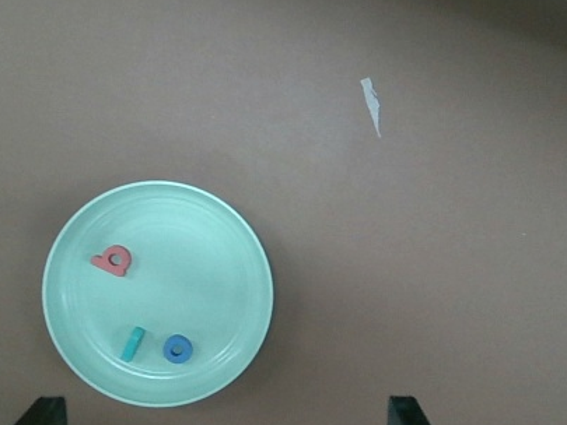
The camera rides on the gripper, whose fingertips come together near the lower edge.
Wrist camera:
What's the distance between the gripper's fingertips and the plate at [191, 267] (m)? 0.33
